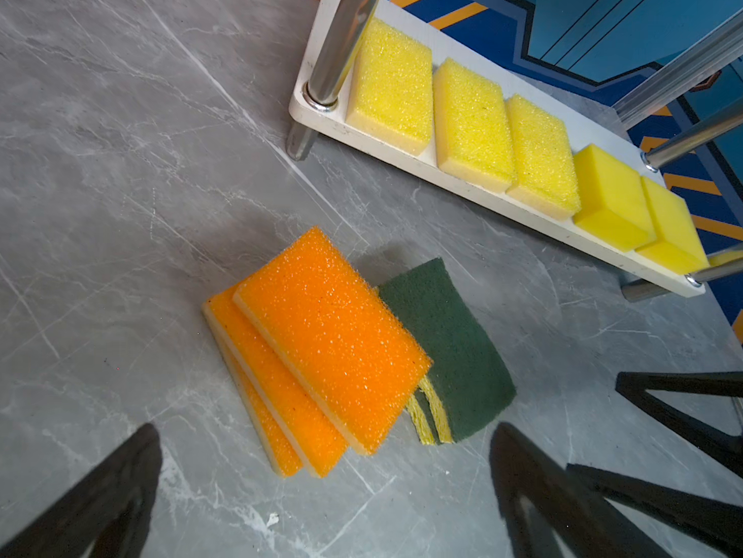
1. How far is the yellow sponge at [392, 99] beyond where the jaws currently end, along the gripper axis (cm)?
23.5 centimetres
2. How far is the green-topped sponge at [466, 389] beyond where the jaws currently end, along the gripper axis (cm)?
10.8 centimetres
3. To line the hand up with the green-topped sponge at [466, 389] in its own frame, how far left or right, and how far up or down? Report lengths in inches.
3.9 inches to the right; 3.9 inches down
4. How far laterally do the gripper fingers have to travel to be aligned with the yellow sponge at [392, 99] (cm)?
5.6 centimetres to the right
